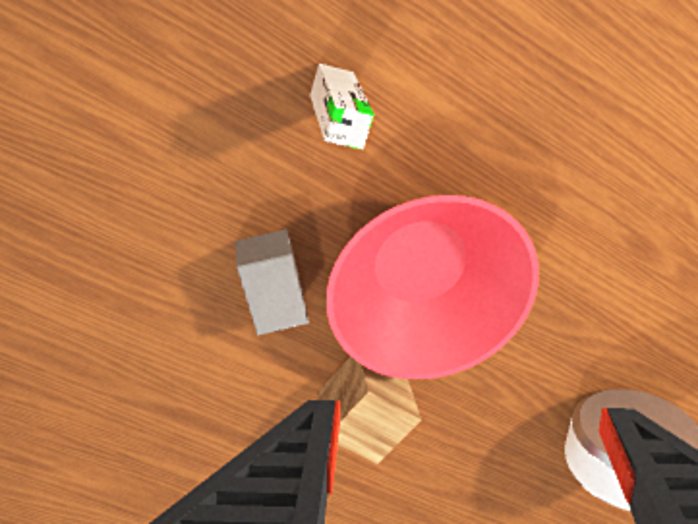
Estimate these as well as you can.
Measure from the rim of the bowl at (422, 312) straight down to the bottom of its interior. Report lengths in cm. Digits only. 3.3
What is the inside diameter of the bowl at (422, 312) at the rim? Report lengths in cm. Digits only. 11.1
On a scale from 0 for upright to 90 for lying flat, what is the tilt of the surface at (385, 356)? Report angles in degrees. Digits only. 39
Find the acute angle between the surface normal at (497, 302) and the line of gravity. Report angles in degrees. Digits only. 49
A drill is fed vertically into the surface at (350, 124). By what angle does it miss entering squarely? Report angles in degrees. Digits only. 0
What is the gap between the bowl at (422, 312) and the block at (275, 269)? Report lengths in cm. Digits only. 1.5
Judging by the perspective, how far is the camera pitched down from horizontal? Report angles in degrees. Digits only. 58
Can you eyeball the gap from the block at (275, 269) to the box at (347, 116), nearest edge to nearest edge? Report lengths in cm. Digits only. 7.7
